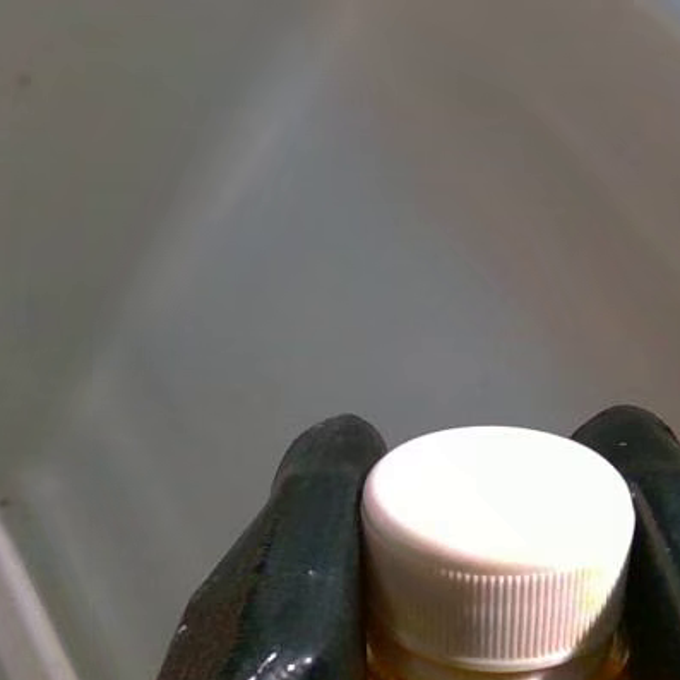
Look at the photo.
will need to grip the white cap, how wide is it
Measure in mm. Roughly is fine.
Answer: 25 mm
